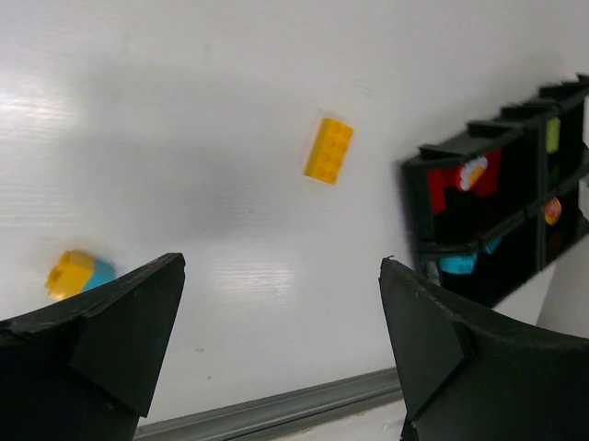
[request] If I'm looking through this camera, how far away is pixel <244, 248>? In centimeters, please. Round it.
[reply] 38 cm
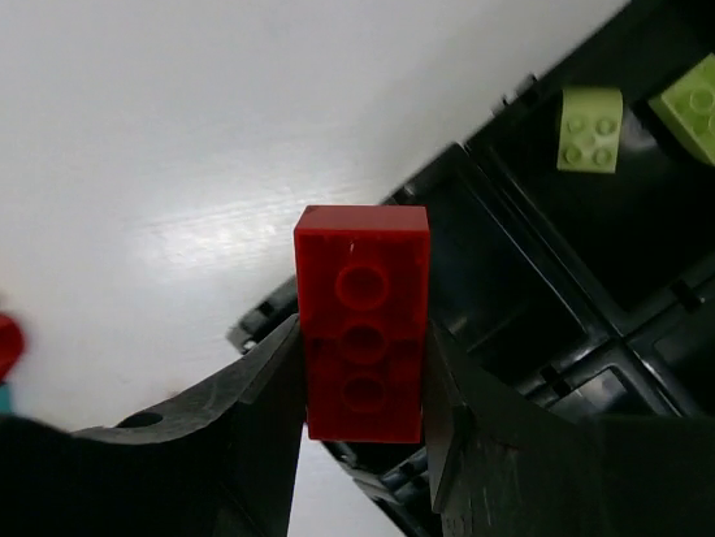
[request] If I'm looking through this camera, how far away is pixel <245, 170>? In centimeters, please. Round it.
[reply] 33 cm
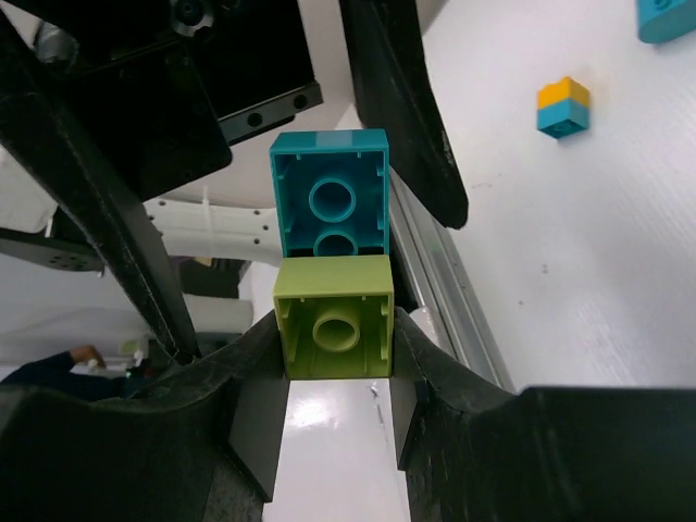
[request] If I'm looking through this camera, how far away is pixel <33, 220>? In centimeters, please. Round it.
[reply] 37 cm
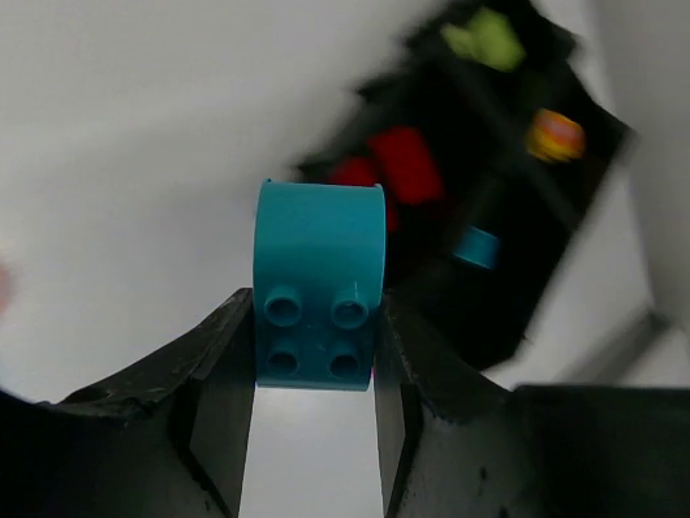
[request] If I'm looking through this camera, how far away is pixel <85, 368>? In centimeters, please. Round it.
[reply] 33 cm
